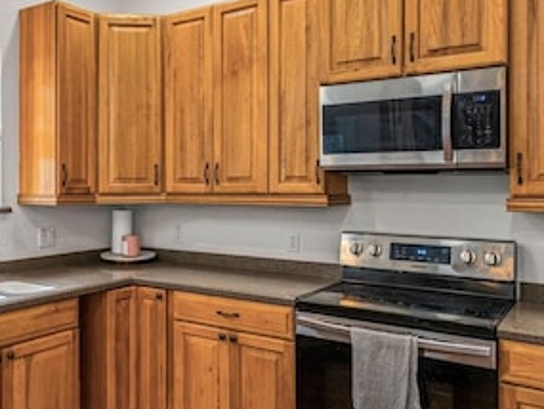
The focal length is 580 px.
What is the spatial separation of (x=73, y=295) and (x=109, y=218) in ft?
3.72

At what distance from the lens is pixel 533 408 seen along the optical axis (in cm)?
230

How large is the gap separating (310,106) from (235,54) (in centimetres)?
54

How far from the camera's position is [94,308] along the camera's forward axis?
2.97 meters

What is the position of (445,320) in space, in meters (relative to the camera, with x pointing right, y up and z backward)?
(0.64, -0.44, -2.41)

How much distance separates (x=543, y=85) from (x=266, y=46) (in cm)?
129

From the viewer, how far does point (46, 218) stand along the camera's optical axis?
10.9 feet

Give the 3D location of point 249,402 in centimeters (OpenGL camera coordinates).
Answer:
(-13, -95, -283)

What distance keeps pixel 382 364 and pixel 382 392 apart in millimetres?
112

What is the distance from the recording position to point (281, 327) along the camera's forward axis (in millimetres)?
2745

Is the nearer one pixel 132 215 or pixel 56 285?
pixel 56 285

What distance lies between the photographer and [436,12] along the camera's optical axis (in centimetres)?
266

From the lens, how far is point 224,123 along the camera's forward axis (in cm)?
326

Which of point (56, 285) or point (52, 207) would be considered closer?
point (56, 285)

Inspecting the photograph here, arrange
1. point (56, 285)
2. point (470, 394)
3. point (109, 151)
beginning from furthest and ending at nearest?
point (109, 151)
point (56, 285)
point (470, 394)

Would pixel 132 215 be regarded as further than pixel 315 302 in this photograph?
Yes

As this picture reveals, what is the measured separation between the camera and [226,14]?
3.23 meters

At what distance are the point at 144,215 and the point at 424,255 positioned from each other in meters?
1.83

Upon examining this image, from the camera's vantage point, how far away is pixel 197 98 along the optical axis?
3320 mm

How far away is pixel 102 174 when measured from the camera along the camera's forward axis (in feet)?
10.7

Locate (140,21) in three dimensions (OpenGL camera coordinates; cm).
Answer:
(-79, 109, -335)

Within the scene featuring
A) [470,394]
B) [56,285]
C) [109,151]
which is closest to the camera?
[470,394]

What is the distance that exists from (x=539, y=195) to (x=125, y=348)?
81.1 inches
